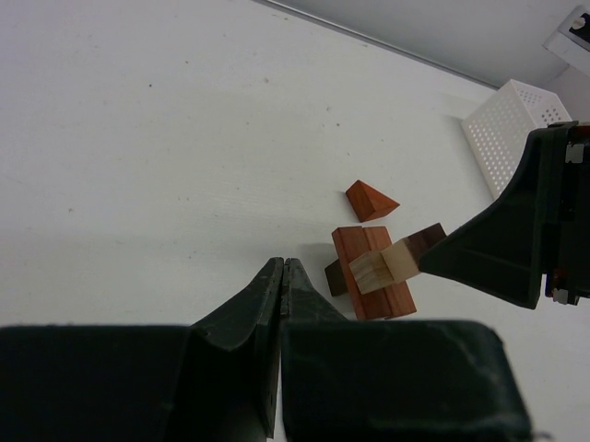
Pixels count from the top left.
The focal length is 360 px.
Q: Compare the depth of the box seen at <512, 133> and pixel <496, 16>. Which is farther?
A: pixel <496, 16>
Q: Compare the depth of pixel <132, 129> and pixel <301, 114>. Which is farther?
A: pixel <301, 114>
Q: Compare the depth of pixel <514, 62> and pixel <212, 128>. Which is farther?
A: pixel <514, 62>
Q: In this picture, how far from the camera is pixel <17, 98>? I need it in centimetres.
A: 30.3
